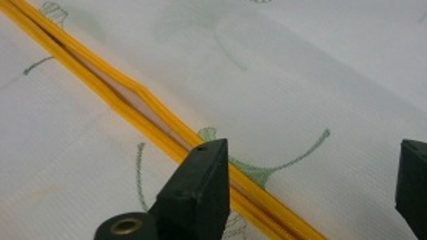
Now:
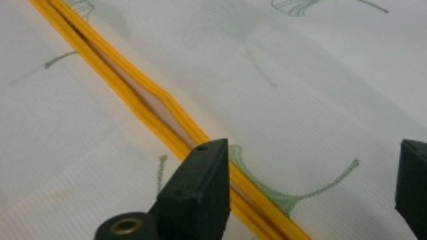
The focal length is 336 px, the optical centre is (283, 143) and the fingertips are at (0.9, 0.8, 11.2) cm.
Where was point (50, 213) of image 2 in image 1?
[37, 207]
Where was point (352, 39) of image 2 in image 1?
[318, 19]
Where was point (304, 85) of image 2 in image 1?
[274, 66]
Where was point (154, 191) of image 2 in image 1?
[134, 179]
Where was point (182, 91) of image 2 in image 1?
[156, 83]
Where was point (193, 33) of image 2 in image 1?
[164, 28]
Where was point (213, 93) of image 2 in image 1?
[186, 81]
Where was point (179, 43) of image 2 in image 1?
[152, 39]
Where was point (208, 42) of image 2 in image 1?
[179, 35]
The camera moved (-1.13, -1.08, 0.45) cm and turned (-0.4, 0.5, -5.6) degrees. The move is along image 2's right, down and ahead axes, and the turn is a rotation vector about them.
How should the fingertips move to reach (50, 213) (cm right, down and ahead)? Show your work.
Match in image 1: (37, 207)
Lens distortion: small
Without the rotation = (37, 207) rotated by (0.4, -0.5, 5.6) degrees = (28, 180)
Disparity in y = 180 - 213 = -33 px
Pixels from centre = 180 - 143 = 37 px
Depth = (focal length · move down - pixels from centre · move ahead) / disparity = (336 · (-1.08) - 37 · 0.45) / (-33) = (-362.88 - 16.65) / (-33) = -379.53 / (-33) = 11.5 cm
Right of the camera = (x - centre x) · depth / focal length = (50 - 283) · 11.5 / 336 = -8.0 cm
Down from the camera = (y - centre y) · depth / focal length = (213 - 143) · 11.5 / 336 = 2.4 cm
From the fingertips = (right, down, depth) - fingertips = (-8.0, 2.4, 11.5) - (0.9, 0.8, 11.2) = (-8.9, 1.6, 0.3) cm
If I closed now, would that point be between the fingertips? no
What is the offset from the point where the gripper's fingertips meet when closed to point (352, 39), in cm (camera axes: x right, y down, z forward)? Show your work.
Match in image 1: (318, 19)
Lens distortion: small
Without the rotation = (318, 19) rotated by (0.4, -0.5, 5.6) degrees = (327, 20)
Disparity in x = 327 - 352 = -25 px
Pixels from centre = 327 - 283 = 44 px
Depth = (focal length · move right - pixels from centre · move ahead) / disparity = (336 · (-1.13) - 44 · 0.45) / (-25) = (-379.68 - 19.8) / (-25) = -399.48 / (-25) = 16.0 cm
Right of the camera = (x - centre x) · depth / focal length = (352 - 283) · 16.0 / 336 = 3.3 cm
Down from the camera = (y - centre y) · depth / focal length = (39 - 143) · 16.0 / 336 = -5.0 cm
From the fingertips = (right, down, depth) - fingertips = (3.3, -5.0, 16.0) - (0.9, 0.8, 11.2) = (2.4, -5.8, 4.8) cm
If I closed now, would that point be between the fingertips? no
